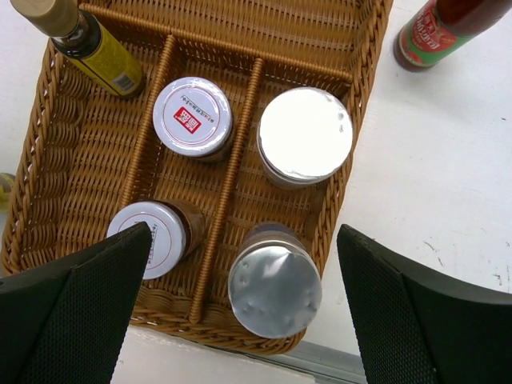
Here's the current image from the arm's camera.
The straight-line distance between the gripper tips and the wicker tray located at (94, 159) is 0.259 metres.
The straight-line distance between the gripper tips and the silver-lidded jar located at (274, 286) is 0.055 metres.
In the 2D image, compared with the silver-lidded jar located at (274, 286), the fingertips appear higher.
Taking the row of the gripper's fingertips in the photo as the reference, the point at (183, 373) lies below it.
